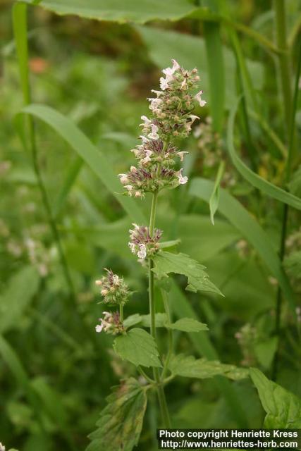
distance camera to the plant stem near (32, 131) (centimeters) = 51.6
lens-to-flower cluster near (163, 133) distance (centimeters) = 35.0
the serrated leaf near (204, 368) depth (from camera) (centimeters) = 37.5
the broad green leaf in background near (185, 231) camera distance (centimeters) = 51.3
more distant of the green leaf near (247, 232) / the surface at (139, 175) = green leaf near (247, 232)
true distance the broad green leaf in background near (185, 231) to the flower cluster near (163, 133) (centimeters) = 16.9
